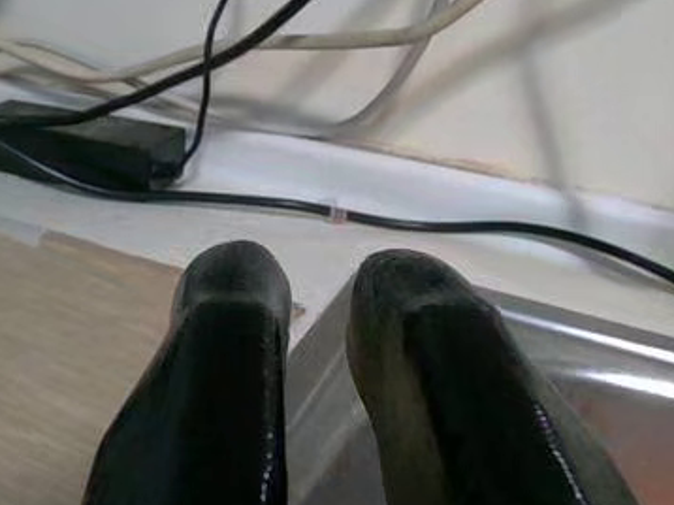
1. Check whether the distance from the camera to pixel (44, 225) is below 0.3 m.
No
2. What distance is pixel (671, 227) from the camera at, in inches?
About 15.9 in
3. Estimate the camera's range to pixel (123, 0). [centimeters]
About 46.1 cm
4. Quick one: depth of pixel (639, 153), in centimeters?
About 40.4 cm
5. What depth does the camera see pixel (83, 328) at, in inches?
About 11.7 in
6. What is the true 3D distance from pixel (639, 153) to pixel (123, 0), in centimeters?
About 31.8 cm
